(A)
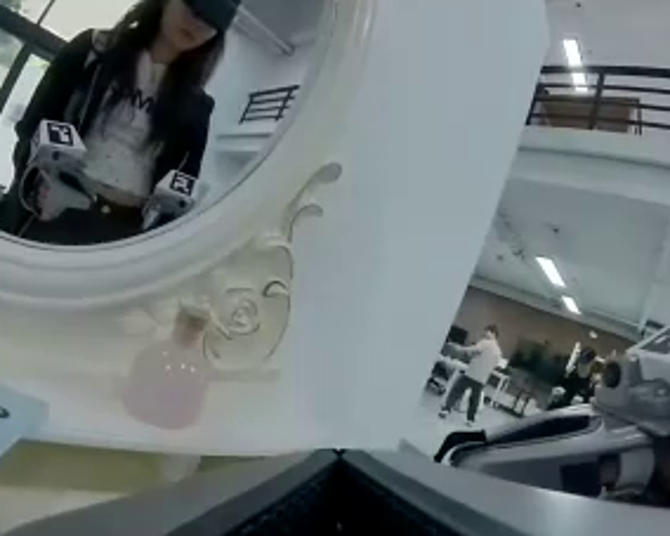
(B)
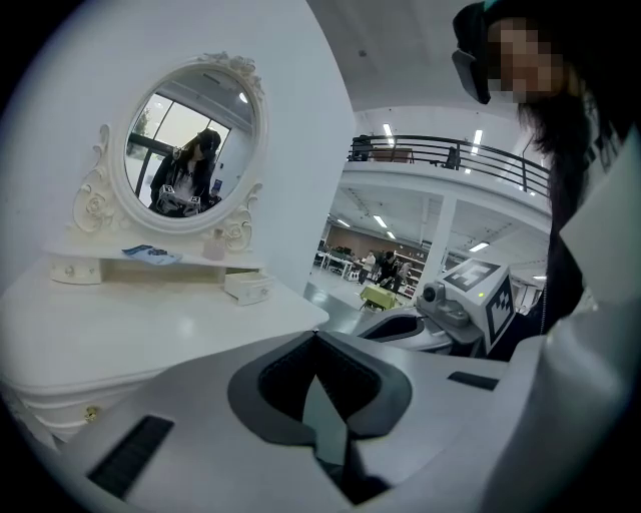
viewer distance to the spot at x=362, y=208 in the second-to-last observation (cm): 54.5
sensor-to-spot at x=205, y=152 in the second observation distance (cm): 40.3
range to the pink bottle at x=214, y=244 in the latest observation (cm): 44.9
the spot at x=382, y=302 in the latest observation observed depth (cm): 291.5
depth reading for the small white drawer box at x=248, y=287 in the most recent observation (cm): 42.7
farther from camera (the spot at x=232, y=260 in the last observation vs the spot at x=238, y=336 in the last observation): spot at x=232, y=260 in the last observation
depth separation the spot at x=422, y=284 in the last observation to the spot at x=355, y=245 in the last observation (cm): 275.9
